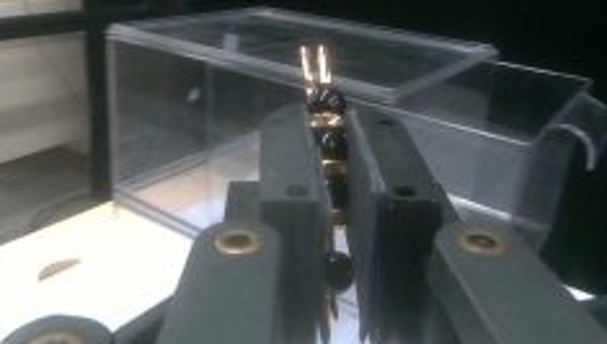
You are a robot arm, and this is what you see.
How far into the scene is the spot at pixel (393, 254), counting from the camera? Around 8.2 centimeters
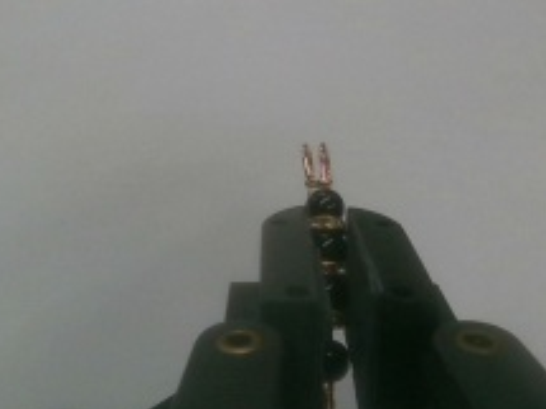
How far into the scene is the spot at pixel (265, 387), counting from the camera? Around 6.3 centimeters
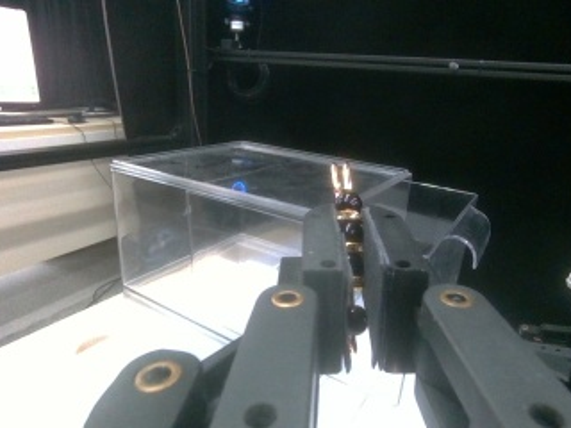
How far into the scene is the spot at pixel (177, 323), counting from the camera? Around 30.8 centimeters
